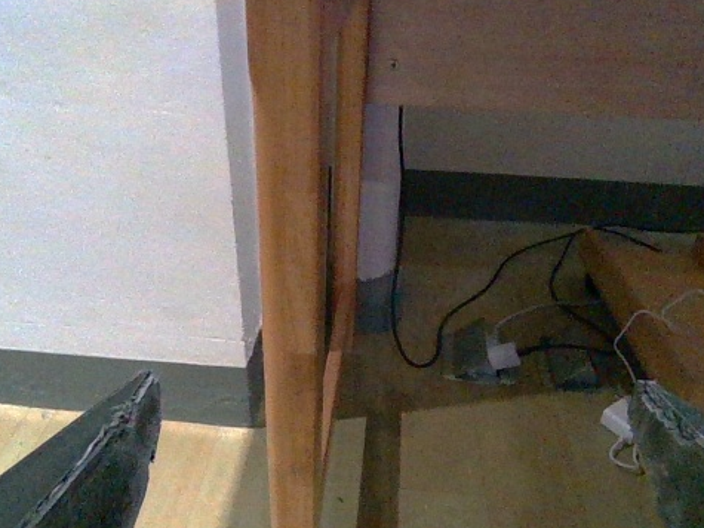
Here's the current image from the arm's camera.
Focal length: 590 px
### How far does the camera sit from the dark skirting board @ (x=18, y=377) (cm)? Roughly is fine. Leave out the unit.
82

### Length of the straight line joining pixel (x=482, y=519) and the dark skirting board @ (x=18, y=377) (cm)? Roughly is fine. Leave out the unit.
68

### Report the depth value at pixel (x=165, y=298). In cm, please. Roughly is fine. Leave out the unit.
73

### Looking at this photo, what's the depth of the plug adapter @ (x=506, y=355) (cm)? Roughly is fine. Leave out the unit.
106

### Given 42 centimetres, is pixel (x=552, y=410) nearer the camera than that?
no

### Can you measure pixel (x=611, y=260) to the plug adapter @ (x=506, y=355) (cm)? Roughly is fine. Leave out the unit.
28

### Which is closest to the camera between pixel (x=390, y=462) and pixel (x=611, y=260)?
pixel (x=390, y=462)

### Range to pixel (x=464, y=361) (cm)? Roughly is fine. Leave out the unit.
106

